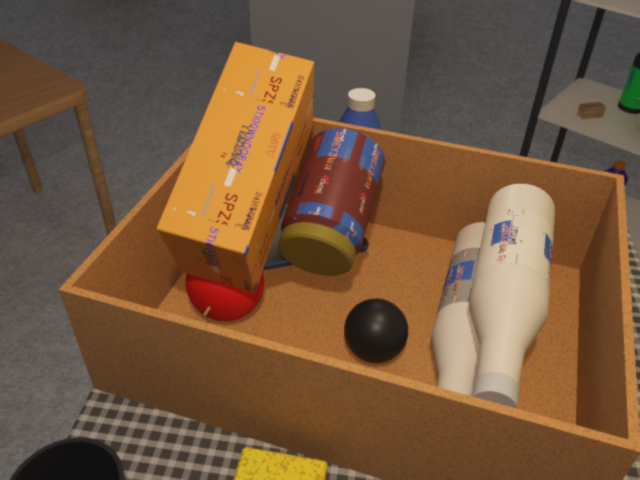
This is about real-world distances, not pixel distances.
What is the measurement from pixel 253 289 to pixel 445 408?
0.195 meters

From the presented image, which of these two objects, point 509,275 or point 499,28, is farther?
point 499,28

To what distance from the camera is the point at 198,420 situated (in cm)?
51.4

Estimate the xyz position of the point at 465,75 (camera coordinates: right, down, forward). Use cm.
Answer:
(57.1, -64.5, 246.3)

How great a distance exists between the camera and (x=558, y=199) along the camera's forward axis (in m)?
0.615

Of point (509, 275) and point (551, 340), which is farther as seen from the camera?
point (551, 340)

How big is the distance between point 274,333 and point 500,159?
27.4cm

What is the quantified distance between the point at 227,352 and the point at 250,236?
0.274 ft

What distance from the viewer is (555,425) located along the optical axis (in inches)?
15.01

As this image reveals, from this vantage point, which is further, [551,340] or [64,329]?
[64,329]

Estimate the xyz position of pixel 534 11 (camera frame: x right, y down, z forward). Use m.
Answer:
(1.020, -1.087, 2.988)

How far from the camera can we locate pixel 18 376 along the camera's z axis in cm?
134.2

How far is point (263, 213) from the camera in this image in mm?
473

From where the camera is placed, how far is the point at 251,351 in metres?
0.430

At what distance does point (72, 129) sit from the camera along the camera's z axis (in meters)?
2.101

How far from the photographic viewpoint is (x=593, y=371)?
0.499m

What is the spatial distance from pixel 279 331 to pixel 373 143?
0.636ft
